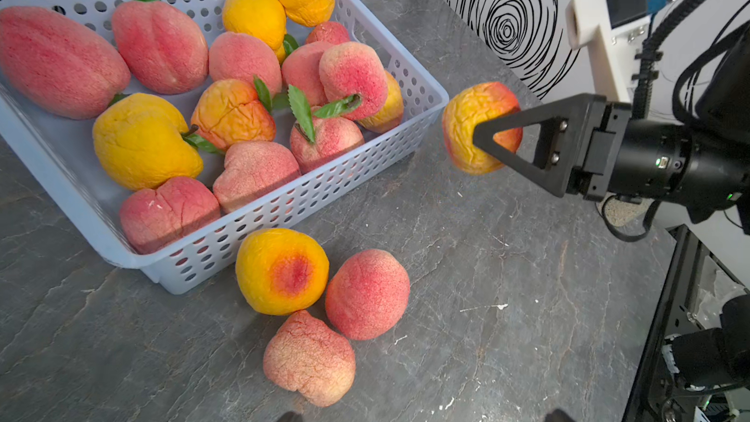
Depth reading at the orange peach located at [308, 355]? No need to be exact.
0.22 m.
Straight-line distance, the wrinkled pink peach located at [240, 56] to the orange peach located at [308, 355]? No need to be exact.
0.27 m.
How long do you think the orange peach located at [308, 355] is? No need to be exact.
0.06 m.
